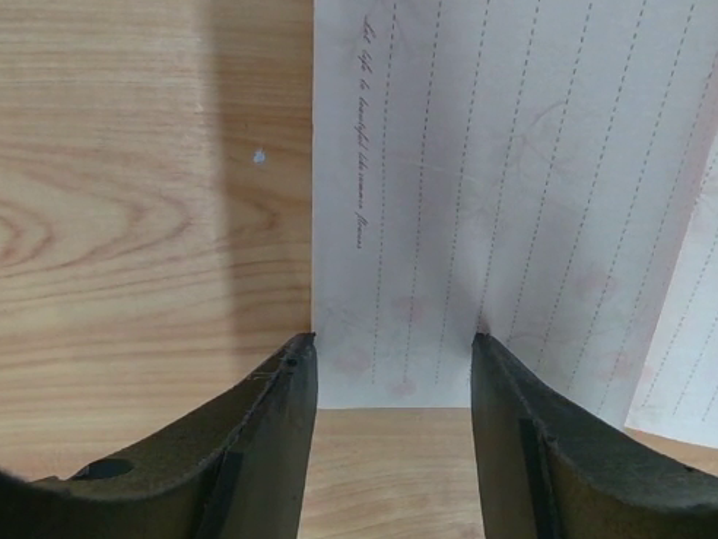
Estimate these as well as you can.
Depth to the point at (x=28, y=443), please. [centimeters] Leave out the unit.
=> 16.4
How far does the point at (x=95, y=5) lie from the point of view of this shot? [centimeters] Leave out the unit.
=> 11.6
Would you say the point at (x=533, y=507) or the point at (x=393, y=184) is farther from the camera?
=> point at (x=393, y=184)
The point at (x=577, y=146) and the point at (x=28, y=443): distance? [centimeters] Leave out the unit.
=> 15.1
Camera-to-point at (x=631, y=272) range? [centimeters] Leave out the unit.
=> 14.5
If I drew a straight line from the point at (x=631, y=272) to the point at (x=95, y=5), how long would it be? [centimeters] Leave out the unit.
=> 12.5
